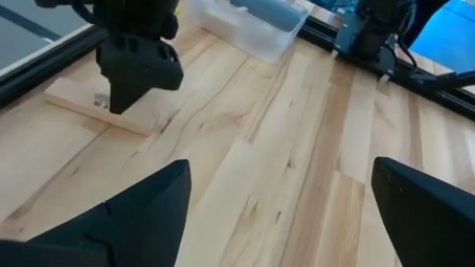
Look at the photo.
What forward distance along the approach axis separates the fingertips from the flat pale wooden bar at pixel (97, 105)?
~26.7 centimetres
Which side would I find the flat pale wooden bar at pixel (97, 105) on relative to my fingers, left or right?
left
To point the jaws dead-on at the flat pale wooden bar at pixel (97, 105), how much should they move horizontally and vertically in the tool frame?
left 18.4 centimetres, down 6.4 centimetres
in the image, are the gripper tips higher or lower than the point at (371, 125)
lower
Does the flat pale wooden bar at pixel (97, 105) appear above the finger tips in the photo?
yes
